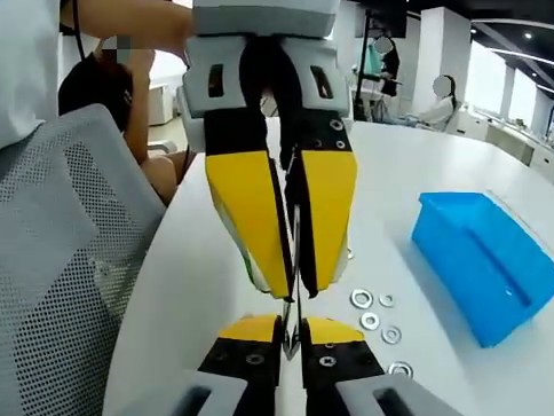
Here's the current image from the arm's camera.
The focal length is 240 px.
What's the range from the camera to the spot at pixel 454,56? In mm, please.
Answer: 2653 millimetres or so.
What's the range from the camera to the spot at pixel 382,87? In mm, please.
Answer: 2007 millimetres or so.
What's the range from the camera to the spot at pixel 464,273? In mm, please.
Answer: 155 millimetres or so.
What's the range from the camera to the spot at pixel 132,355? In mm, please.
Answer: 125 millimetres or so.
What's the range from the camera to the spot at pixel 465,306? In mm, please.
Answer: 148 millimetres or so.
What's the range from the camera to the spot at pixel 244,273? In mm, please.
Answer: 201 millimetres or so.
